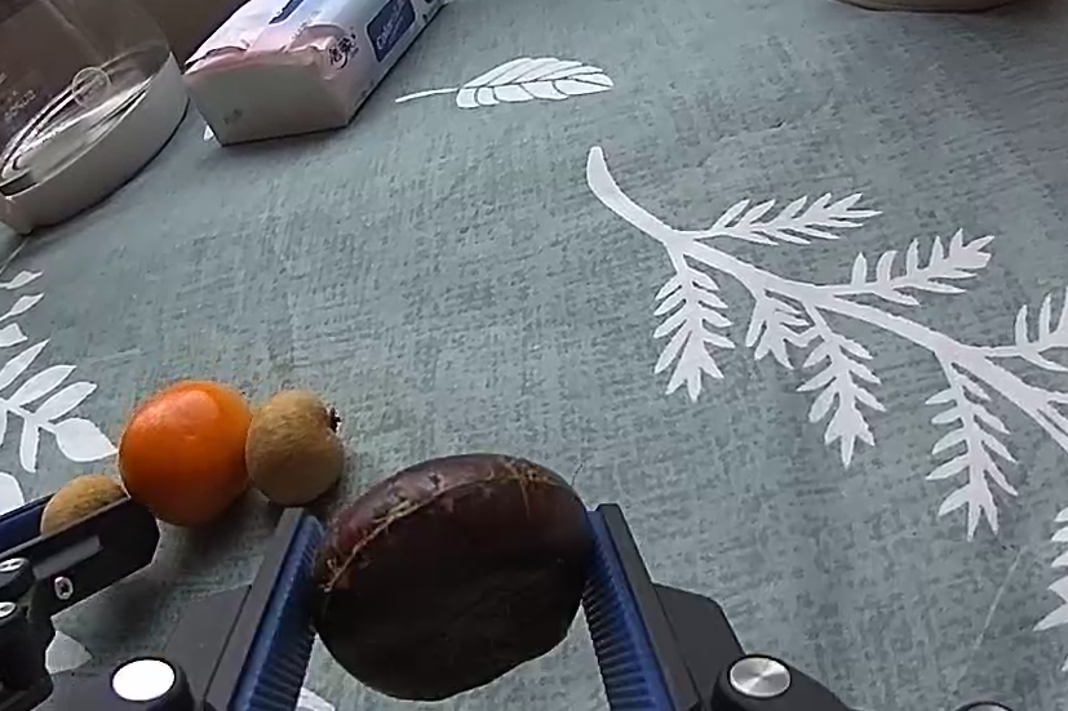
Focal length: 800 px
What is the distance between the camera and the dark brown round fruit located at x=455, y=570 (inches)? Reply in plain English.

Measured from the camera, the dark brown round fruit located at x=455, y=570 is 3.9 inches away.

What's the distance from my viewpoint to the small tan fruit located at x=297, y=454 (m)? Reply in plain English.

From where the picture was taken, the small tan fruit located at x=297, y=454 is about 0.195 meters away.

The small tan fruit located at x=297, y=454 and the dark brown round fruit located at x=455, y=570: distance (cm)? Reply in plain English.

The actual distance between the small tan fruit located at x=297, y=454 and the dark brown round fruit located at x=455, y=570 is close to 10.4 centimeters.

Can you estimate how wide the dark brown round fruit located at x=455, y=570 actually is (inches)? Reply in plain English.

The breadth of the dark brown round fruit located at x=455, y=570 is about 1.6 inches.

